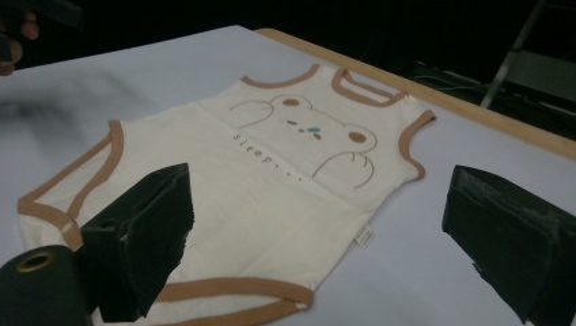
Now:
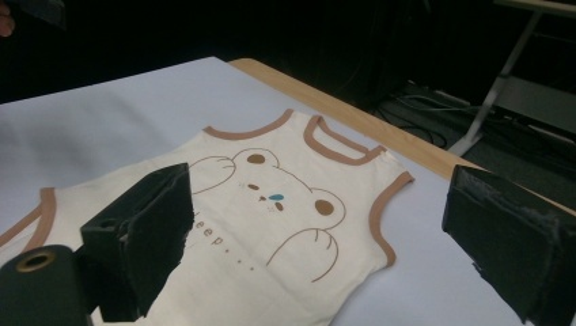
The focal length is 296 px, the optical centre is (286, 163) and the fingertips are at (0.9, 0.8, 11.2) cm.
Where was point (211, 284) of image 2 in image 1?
[266, 189]
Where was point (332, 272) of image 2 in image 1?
[370, 182]
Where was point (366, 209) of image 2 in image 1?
[395, 139]
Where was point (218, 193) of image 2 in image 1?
[261, 127]
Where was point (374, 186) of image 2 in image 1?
[400, 122]
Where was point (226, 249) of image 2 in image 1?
[275, 165]
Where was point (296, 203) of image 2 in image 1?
[332, 134]
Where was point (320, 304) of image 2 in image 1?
[363, 202]
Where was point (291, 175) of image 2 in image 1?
[324, 114]
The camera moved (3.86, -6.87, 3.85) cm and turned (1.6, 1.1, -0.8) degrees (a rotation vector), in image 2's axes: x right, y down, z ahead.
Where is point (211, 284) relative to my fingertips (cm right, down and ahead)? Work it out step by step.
Match in image 1: (266, 189)
Lens distortion: small
Corrected for the turn = (266, 189) rotated by (-1.6, -1.1, 0.8) degrees = (260, 197)
Parallax in y = 197 − 284 = -87 px
Pixels from centre = 197 − 163 = 34 px
Depth = (focal length × move down − pixels from centre × move ahead) / parallax = (296 × (-6.87) − 34 × 3.85) / (-87) = (-2033.52 − 130.9) / (-87) = -2164.42 / (-87) = 24.9 cm
Right of the camera = (x − centre x) × depth / focal length = (211 − 286) × 24.9 / 296 = -6.3 cm
Down from the camera = (y − centre y) × depth / focal length = (284 − 163) × 24.9 / 296 = 10.2 cm
From the fingertips = (right, down, depth) − fingertips = (-6.3, 10.2, 24.9) − (0.9, 0.8, 11.2) = (-7.2, 9.4, 13.7) cm
If I closed now, would that point be between the fingertips? no
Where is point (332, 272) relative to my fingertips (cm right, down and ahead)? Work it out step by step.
Match in image 1: (370, 182)
Lens distortion: small
Corrected for the turn = (370, 182) rotated by (-1.6, -1.1, 0.8) degrees = (364, 191)
Parallax in y = 191 − 272 = -81 px
Pixels from centre = 191 − 163 = 28 px
Depth = (focal length × move down − pixels from centre × move ahead) / parallax = (296 × (-6.87) − 28 × 3.85) / (-81) = (-2033.52 − 107.8) / (-81) = -2141.32 / (-81) = 26.4 cm
Right of the camera = (x − centre x) × depth / focal length = (332 − 286) × 26.4 / 296 = 4.1 cm
Down from the camera = (y − centre y) × depth / focal length = (272 − 163) × 26.4 / 296 = 9.7 cm
From the fingertips = (right, down, depth) − fingertips = (4.1, 9.7, 26.4) − (0.9, 0.8, 11.2) = (3.2, 8.9, 15.2) cm
If I closed now, would that point be between the fingertips? no
